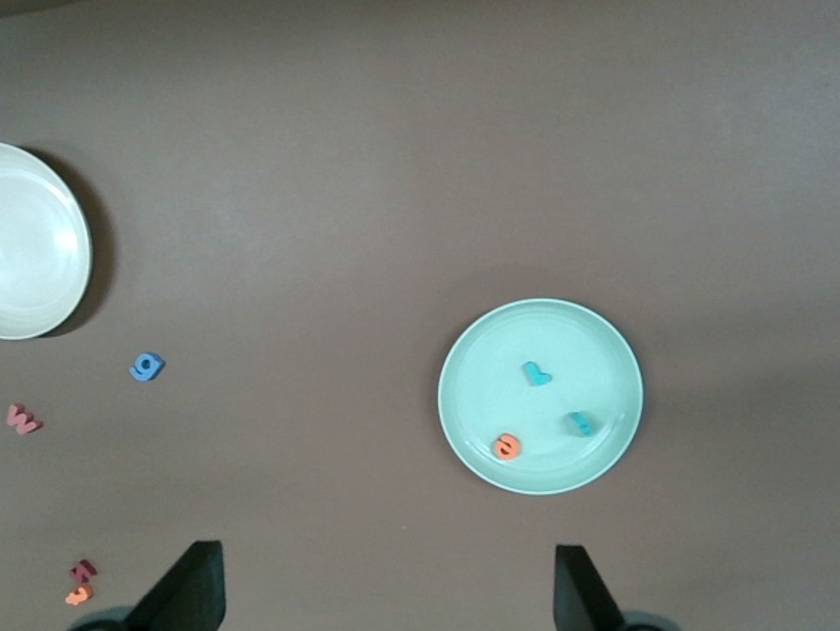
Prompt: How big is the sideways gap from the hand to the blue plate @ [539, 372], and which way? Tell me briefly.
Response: 12.2 centimetres to the right, approximately.

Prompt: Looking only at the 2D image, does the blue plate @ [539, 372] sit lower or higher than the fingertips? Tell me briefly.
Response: In the 2D image, the blue plate @ [539, 372] appears higher than the fingertips.

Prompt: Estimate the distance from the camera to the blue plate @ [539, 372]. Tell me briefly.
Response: About 56.5 centimetres from the camera.

